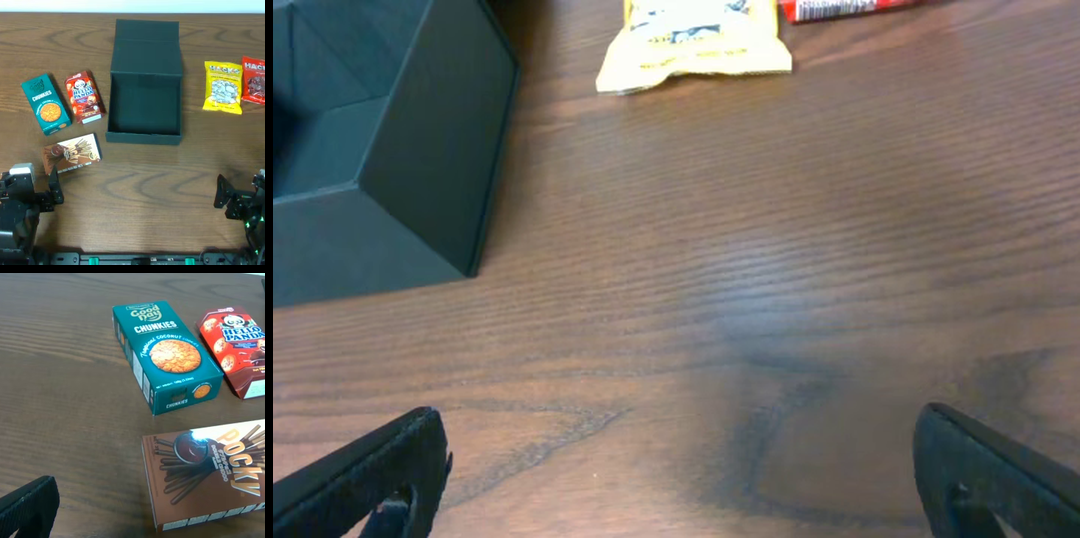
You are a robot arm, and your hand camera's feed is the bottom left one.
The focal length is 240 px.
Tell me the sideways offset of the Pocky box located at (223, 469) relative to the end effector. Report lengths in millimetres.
Probably 50 millimetres to the right.
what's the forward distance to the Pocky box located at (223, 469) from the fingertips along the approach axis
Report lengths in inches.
3.5 inches forward.
